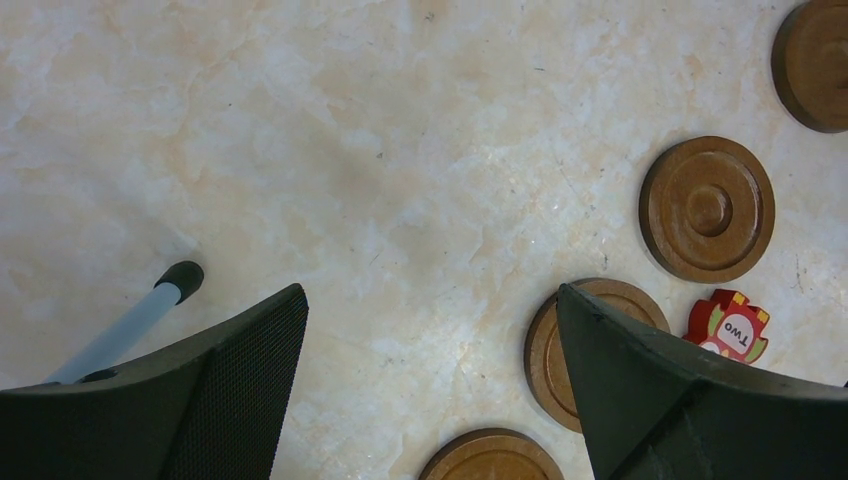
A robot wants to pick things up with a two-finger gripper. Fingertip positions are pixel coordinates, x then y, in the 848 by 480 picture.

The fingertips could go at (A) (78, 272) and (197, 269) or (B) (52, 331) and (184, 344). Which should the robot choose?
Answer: B

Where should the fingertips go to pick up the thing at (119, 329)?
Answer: [[51, 334], [183, 332]]

